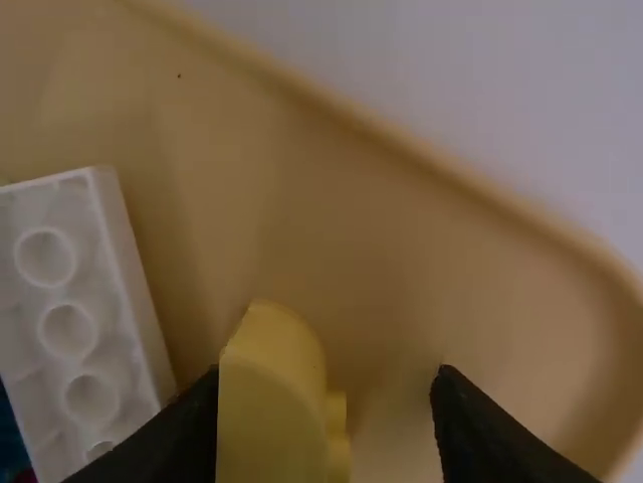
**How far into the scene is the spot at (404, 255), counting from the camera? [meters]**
The spot at (404, 255) sits about 0.090 m away.

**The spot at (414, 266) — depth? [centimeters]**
Roughly 9.0 cm from the viewpoint.

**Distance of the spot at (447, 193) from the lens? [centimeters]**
Estimated at 8.7 cm.

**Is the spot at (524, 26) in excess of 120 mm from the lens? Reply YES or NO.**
NO

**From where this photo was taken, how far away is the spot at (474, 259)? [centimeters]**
The spot at (474, 259) sits about 9.0 cm away.

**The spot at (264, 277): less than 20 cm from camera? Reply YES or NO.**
YES

